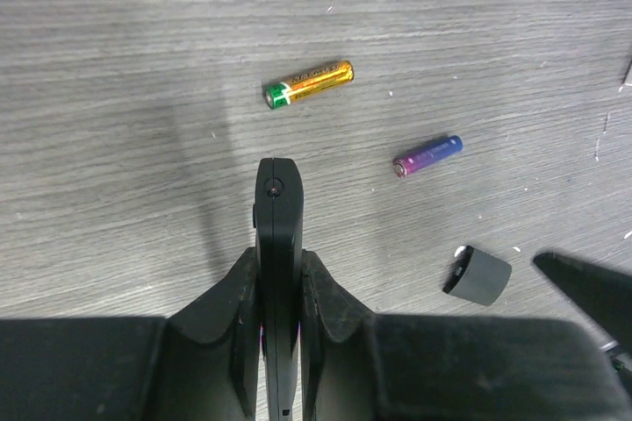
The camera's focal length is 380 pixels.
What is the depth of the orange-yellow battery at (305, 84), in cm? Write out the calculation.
True span ≈ 4.4 cm
Edges: (265, 100), (352, 67)
Apparent span = √((352 - 265)² + (100 - 67)²) = 93 px
Distance = focal length · true span / apparent span = 380 · 4.4 / 93 = 18.0 cm
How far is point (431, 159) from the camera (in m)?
0.218
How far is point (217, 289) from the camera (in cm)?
10.1
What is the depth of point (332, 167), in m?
0.200
